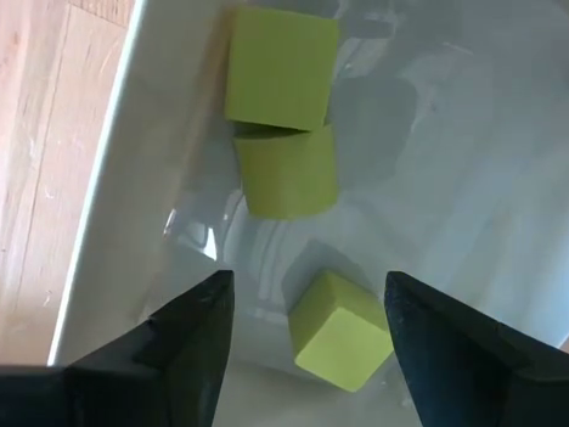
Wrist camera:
Along the tool axis, the oblong yellow-green block at pixel [287, 158] sits beyond the tool tip by 3 cm.
Looking down the gripper's axis, the fingertips are behind the yellow-green cube at pixel [285, 41] by 2 cm.
In the camera picture, the vertical way to aim at the yellow-green cube at pixel [285, 41] is up.
For the jaws to point directly at the oblong yellow-green block at pixel [287, 158], the camera frame direction is up.
